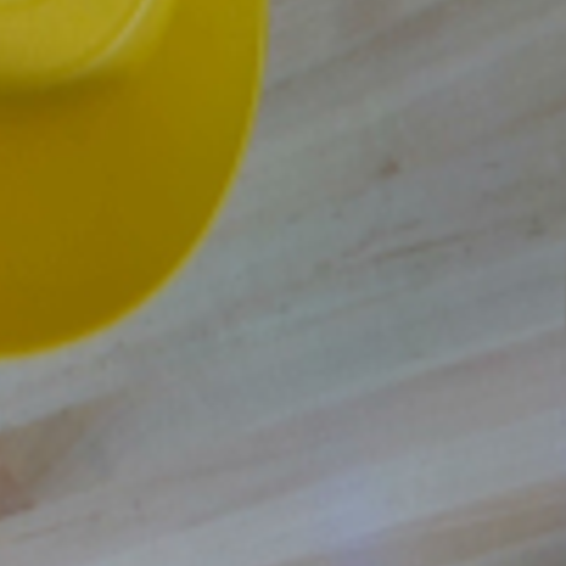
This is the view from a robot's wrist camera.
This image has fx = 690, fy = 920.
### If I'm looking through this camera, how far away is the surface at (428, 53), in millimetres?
around 187 mm

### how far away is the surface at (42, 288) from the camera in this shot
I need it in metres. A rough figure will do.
around 0.16 m

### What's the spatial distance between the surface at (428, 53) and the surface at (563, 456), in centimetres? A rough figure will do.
around 17 cm

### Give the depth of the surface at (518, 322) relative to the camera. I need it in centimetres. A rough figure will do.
around 25 cm

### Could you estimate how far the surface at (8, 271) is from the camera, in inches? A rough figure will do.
around 6 in

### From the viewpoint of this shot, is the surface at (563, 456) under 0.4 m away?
yes

